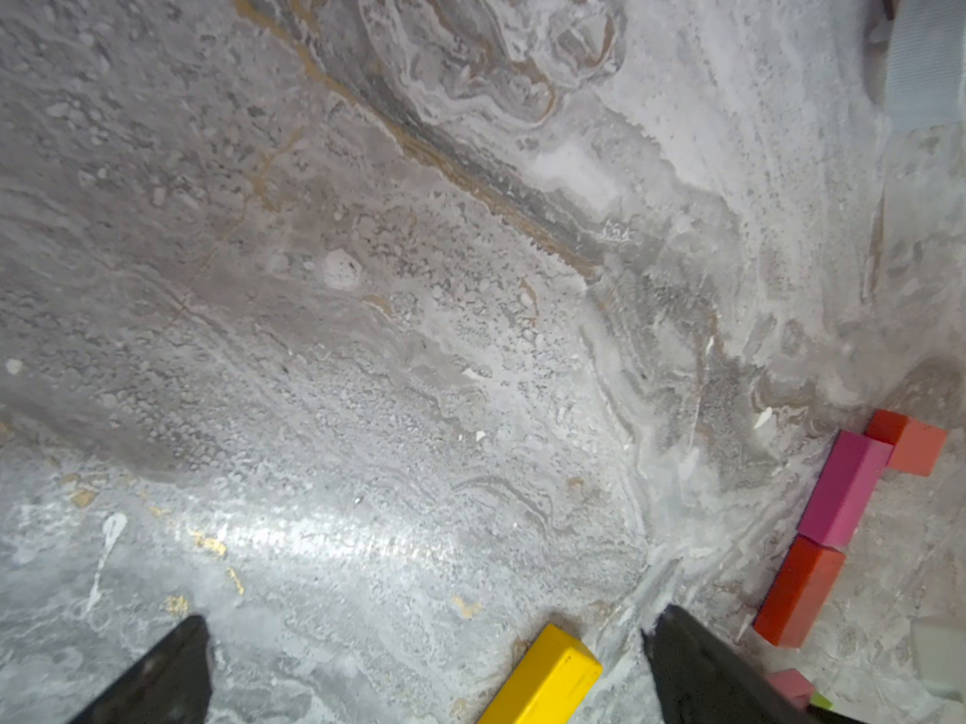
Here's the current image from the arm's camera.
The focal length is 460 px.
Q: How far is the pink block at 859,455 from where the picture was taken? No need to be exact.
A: 0.25 m
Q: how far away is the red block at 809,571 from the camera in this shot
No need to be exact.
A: 0.26 m
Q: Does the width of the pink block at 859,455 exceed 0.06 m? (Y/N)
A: N
